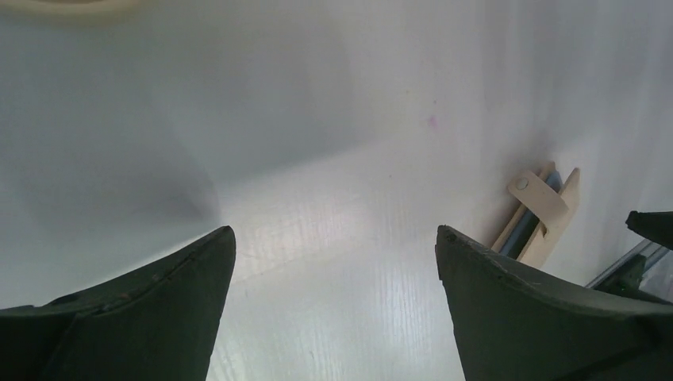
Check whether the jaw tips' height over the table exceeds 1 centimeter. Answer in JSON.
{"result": true}

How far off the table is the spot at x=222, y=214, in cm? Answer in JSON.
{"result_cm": 0.0}

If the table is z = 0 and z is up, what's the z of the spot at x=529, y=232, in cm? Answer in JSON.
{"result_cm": 2.1}

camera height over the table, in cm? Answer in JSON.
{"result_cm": 15.3}

